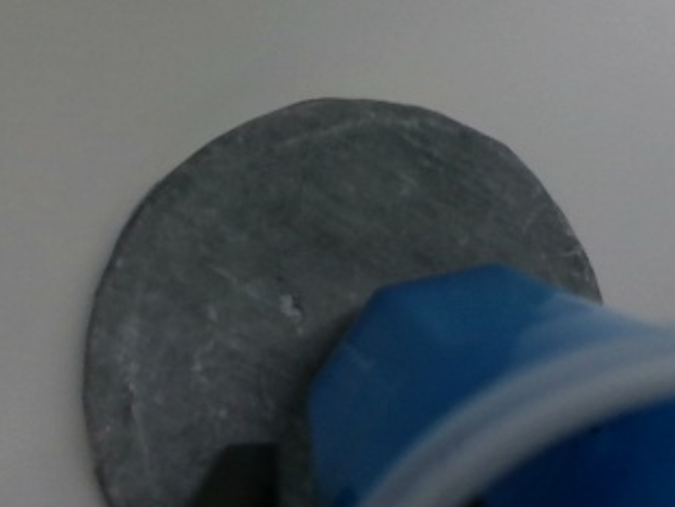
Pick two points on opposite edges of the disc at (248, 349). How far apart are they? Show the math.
True span ≈ 9.2 cm
Edge pixels: (95, 476), (499, 142)
Span in pixels = sqrt((499 - 95)^2 + (476 - 142)^2) = 524 px
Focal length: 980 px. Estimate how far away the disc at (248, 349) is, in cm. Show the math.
Distance = focal length * true span / span in pixels = 980 * 9.2 / 524 = 17.2 cm
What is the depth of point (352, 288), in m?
0.179
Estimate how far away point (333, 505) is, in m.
0.159
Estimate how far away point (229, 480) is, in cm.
9.7
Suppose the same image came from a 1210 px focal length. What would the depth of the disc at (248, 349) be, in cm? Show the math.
Distance = focal length * true span / span in pixels = 1210 * 9.2 / 524 = 21.2 cm
